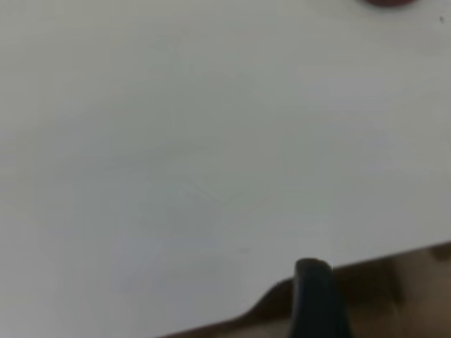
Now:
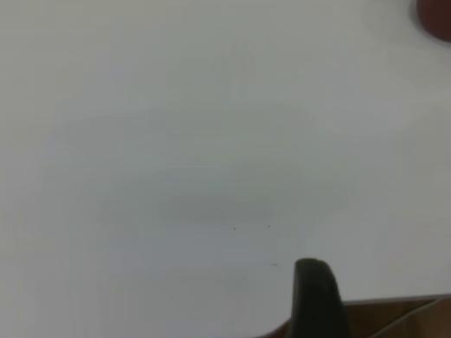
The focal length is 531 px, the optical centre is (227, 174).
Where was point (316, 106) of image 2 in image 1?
[266, 89]
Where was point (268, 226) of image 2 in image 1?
[235, 213]
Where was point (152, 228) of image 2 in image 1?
[129, 231]
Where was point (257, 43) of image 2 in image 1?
[201, 32]
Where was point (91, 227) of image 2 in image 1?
[72, 239]
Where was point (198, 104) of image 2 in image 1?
[153, 103]
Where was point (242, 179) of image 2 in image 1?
[205, 172]
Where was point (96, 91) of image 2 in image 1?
[51, 103]
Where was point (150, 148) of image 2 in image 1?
[114, 153]
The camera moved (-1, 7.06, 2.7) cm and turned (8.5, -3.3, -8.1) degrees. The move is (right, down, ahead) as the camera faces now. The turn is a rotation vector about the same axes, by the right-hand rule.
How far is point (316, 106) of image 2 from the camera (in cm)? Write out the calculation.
Match in image 1: (266, 89)
Lens distortion: small
Without the rotation = (266, 89) rotated by (-8.5, 3.3, 8.1) degrees = (302, 176)
Parallax in y = 176 − 106 = 70 px
Pixels from centre = 176 − 174 = 2 px
Depth = (focal length × move down − pixels from centre × move ahead) / parallax = (531 × 7.06 − 2 × 2.7) / 70 = (3748.86 − 5.4) / 70 = 3743.46 / 70 = 53.5 cm
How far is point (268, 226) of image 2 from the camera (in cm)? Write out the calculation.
Match in image 1: (235, 213)
Lens distortion: small
Without the rotation = (235, 213) rotated by (-8.5, 3.3, 8.1) degrees = (255, 297)
Parallax in y = 297 − 226 = 71 px
Pixels from centre = 297 − 174 = 123 px
Depth = (focal length × move down − pixels from centre × move ahead) / parallax = (531 × 7.06 − 123 × 2.7) / 71 = (3748.86 − 332.1) / 71 = 3416.76 / 71 = 48.1 cm
